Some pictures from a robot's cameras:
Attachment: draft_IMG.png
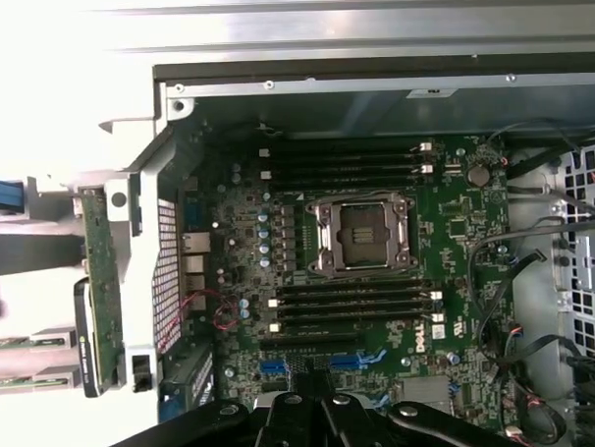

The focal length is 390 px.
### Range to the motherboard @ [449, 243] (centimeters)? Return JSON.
{"answer_cm": 37.0}

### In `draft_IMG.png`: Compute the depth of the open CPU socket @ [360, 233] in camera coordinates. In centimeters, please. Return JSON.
{"answer_cm": 36.4}

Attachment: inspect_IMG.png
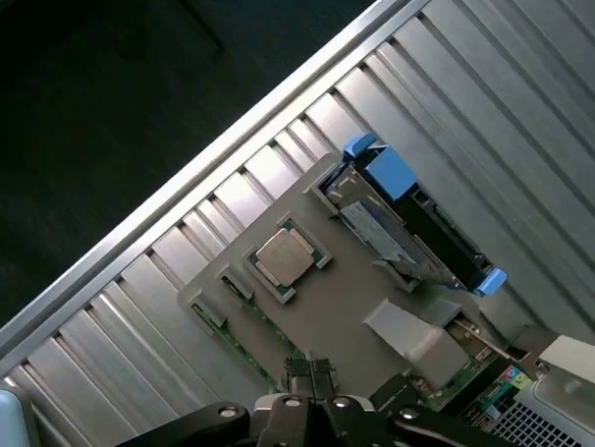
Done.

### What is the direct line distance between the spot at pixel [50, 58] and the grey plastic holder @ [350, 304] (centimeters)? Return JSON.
{"answer_cm": 132.3}

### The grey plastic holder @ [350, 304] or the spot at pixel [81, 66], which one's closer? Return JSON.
{"answer": "grey plastic holder @ [350, 304]"}

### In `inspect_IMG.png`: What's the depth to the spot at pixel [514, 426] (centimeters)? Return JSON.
{"answer_cm": 30.8}

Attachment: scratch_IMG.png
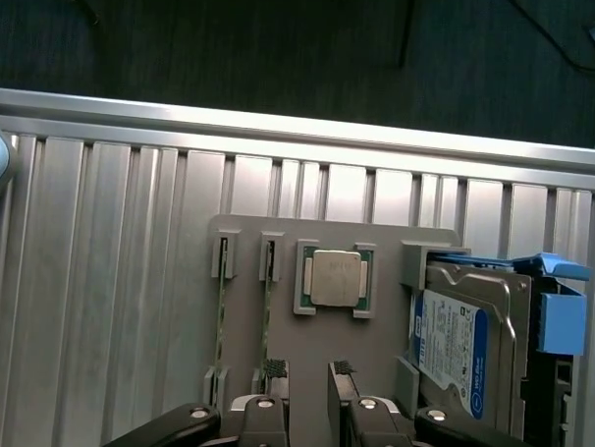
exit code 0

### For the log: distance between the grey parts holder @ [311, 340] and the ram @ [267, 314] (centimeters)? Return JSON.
{"answer_cm": 4.2}

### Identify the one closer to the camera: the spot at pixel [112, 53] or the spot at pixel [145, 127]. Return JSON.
{"answer": "spot at pixel [145, 127]"}

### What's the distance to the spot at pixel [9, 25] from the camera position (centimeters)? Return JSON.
{"answer_cm": 112.5}

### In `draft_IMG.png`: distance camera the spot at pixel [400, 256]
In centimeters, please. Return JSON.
{"answer_cm": 36.3}

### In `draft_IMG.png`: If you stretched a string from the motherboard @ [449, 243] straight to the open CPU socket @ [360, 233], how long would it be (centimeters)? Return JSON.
{"answer_cm": 8.6}

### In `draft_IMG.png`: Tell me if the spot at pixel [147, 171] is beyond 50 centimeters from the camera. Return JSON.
{"answer": false}

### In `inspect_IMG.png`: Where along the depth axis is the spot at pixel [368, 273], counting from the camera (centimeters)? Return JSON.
{"answer_cm": 37.1}

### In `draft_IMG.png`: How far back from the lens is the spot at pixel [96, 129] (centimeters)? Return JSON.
{"answer_cm": 23.9}

